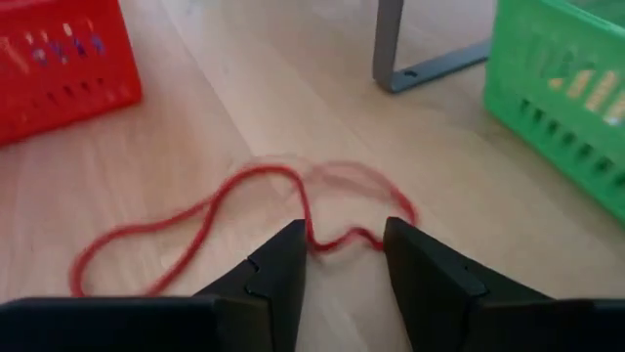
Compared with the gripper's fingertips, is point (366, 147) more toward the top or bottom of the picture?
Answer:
top
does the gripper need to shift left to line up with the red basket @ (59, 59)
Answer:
yes
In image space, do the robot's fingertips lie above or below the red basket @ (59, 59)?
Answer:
below
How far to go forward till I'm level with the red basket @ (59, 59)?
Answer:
4.6 centimeters
